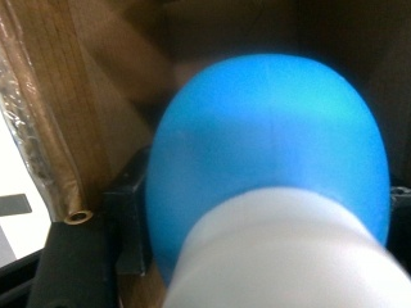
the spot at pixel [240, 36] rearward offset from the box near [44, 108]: 13.8cm
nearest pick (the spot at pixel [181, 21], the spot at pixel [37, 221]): the spot at pixel [181, 21]
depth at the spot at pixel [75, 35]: 6.5cm
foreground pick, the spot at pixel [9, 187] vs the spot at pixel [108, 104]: the spot at pixel [108, 104]
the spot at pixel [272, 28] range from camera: 19.6cm
